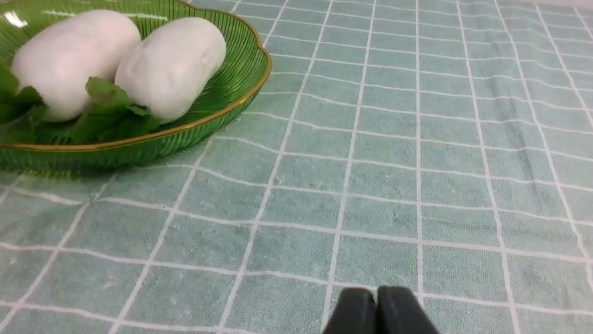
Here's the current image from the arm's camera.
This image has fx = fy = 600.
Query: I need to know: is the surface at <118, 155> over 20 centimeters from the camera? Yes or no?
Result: Yes.
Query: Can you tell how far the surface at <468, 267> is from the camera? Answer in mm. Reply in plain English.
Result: From where the picture was taken, the surface at <468, 267> is about 328 millimeters away.
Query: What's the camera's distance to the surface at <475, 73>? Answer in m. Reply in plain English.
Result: The surface at <475, 73> is at a depth of 0.539 meters.
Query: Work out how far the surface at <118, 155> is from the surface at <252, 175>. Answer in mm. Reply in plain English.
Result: A straight line from the surface at <118, 155> to the surface at <252, 175> would be 81 millimeters long.
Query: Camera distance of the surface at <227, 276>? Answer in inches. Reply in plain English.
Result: Along the camera's viewing axis, the surface at <227, 276> is 12.6 inches out.
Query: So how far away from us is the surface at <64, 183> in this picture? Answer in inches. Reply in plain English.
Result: The surface at <64, 183> lies at roughly 14.8 inches from the camera.
